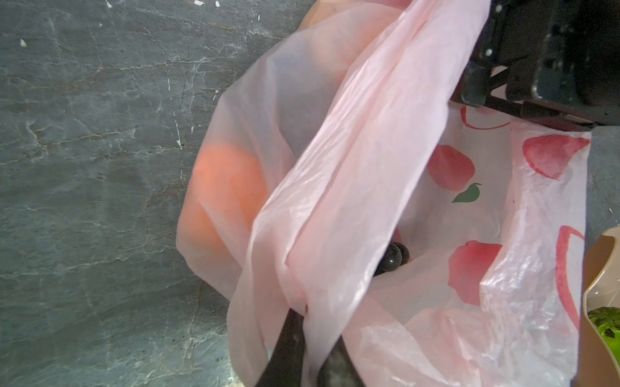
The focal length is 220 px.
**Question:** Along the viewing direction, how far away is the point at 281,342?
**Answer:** Depth: 3 in.

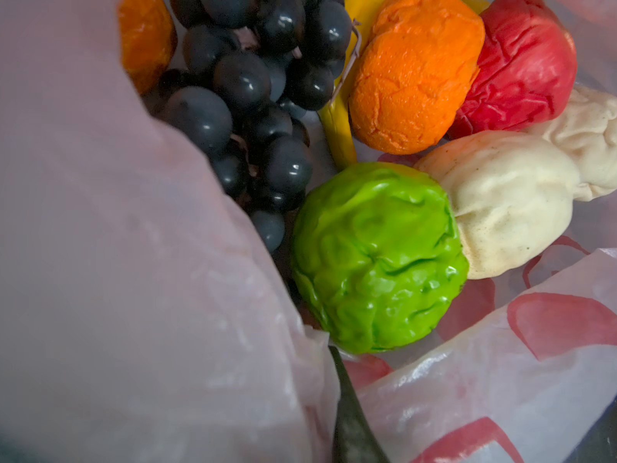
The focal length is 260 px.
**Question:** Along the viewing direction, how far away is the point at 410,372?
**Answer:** Depth: 4 in.

